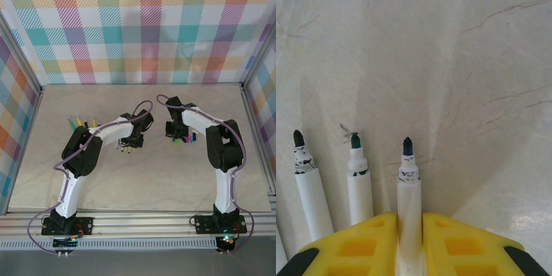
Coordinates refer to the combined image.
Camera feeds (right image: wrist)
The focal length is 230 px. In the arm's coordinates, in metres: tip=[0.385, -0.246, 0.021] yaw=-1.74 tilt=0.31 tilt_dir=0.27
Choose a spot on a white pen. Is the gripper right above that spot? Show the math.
White pen: pixel (409, 178)
Going straight down, the gripper lands at: (410, 224)
Offset right in the picture ≈ 0.001 m
Offset up in the picture ≈ 0.023 m
Picture right, in the arm's axes = (cos(yaw), sin(yaw)) = (cos(-1.74), sin(-1.74)) = (-0.168, -0.986)
Picture up, in the arm's axes = (-sin(yaw), cos(yaw)) = (0.986, -0.168)
Move = offset right × picture right + offset up × picture up = 0.001 × (-0.168, -0.986) + 0.023 × (0.986, -0.168) = (0.023, -0.005) m
New position = tip + move = (0.385, -0.246) + (0.023, -0.005) = (0.408, -0.251) m
Distance to move = √(0.023² + (-0.005)²) = 0.024 m
Lined up (within 0.02 m)? 0.024 ≥ 0.02, so no
